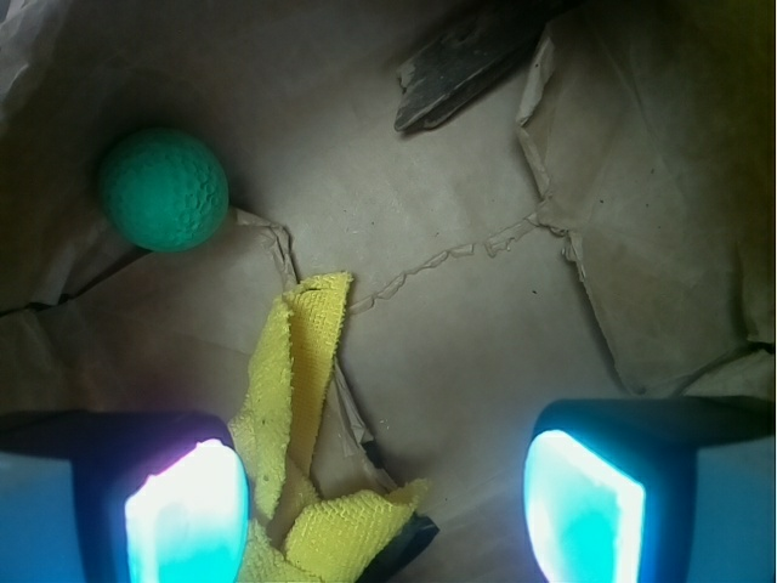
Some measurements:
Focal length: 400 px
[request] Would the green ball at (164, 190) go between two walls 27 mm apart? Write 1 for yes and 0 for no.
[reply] 0
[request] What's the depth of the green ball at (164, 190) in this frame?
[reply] ~115 mm
